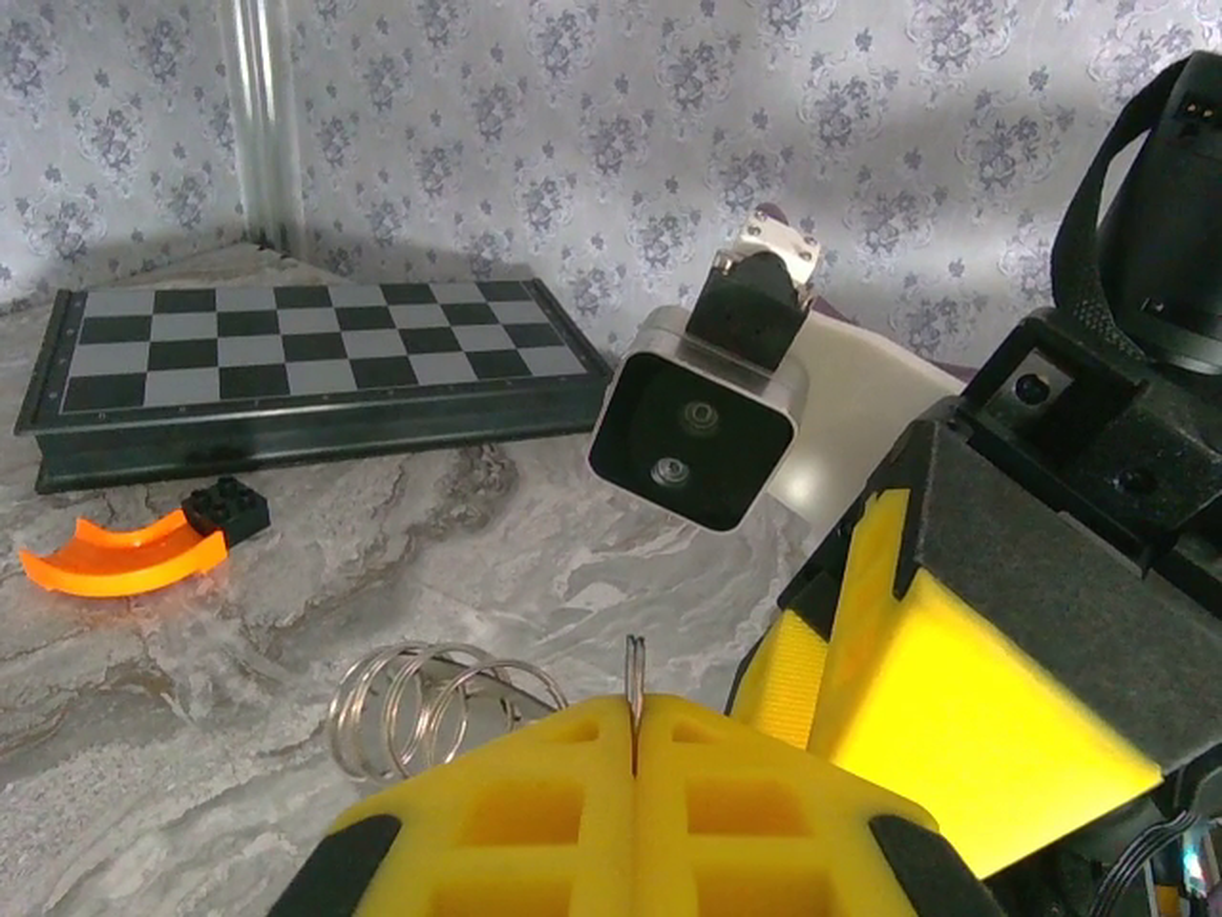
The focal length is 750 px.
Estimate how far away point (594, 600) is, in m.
0.419
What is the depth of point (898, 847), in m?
0.059
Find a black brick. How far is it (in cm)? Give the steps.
Position in the image: (226, 507)
Edge pixels: (214, 484), (242, 541)
Size in the image = sqrt((242 - 214)^2 + (541 - 484)^2) = 64 px
True size: about 3.6 cm
Depth = focal length * true size / size in the image = 750 * 3.6 / 64 = 42.2 cm
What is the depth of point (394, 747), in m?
0.318
